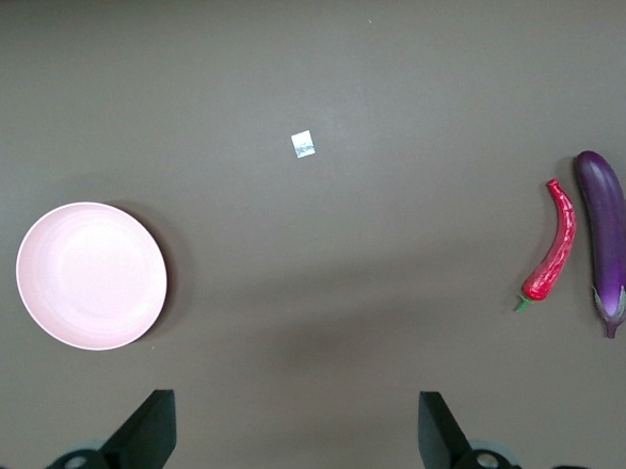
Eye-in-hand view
Query: I'm wondering how far the point at (555, 189) is from the point at (597, 126). (in centimetres)
Result: 9.8 cm
Query: what is distance of the point at (257, 288) to the camera
(in centimetres)
Result: 56.3 cm
Query: Depth to the point at (369, 151), please. (in centimetres)
Result: 53.8 cm
Query: What's the depth to the point at (192, 2)? (in centimetres)
Result: 53.0 cm
